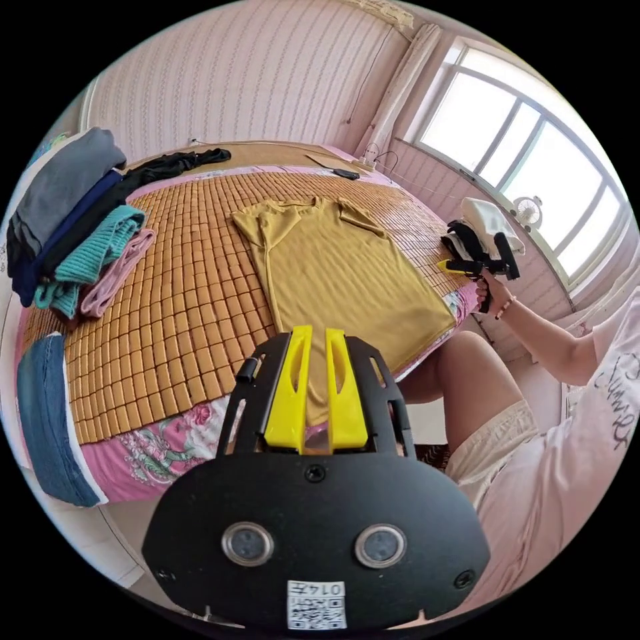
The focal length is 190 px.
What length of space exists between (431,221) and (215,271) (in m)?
1.142

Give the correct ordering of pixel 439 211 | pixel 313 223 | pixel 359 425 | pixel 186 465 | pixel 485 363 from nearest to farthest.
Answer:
pixel 359 425 < pixel 186 465 < pixel 485 363 < pixel 313 223 < pixel 439 211

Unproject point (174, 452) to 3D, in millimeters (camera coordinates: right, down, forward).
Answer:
(-213, 179, 180)

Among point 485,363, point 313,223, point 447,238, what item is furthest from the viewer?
point 447,238

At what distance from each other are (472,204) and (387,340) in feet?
2.551

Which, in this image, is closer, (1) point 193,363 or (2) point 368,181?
(1) point 193,363

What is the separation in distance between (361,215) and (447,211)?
1.461m

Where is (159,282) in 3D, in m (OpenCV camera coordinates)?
(-0.339, -0.091, 0.292)

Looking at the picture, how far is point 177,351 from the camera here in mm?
247

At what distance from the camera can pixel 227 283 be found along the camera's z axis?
0.335 m

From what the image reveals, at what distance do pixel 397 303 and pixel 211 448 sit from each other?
0.466 m

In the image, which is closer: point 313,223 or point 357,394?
point 357,394

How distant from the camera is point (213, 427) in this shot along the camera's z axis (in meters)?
0.216

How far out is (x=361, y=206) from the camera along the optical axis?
0.693 meters

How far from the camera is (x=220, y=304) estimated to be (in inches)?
12.20

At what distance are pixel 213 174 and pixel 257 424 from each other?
1.023 m

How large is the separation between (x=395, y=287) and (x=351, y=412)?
0.445m

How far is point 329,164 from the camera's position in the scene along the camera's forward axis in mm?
976

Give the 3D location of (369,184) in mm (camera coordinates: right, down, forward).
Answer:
(278, -867, 935)

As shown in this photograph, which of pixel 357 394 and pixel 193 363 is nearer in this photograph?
pixel 357 394

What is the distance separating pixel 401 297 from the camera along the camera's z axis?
0.446 meters

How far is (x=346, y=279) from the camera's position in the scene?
0.424m

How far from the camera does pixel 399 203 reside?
0.893 m
